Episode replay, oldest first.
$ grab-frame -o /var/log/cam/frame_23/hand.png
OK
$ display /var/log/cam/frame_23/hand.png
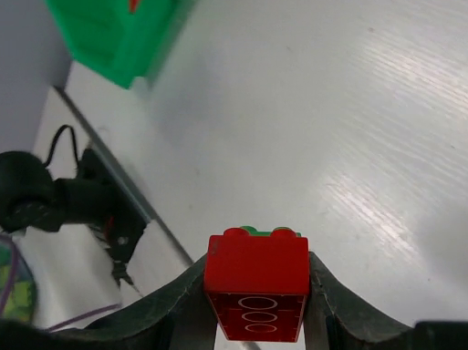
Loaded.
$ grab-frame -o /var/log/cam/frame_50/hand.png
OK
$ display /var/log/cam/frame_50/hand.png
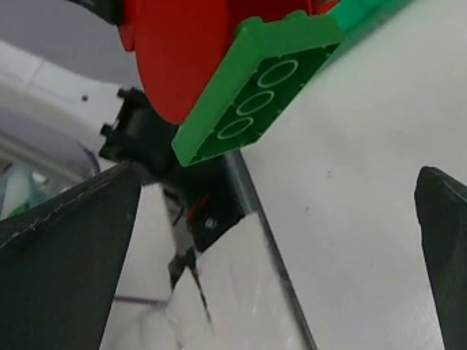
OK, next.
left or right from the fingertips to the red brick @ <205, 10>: left
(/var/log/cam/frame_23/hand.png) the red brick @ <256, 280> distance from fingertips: 4.0 centimetres
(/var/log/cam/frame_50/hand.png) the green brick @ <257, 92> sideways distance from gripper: 0.5 centimetres left
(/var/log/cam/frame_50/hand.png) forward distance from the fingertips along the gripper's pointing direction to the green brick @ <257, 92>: 1.7 centimetres
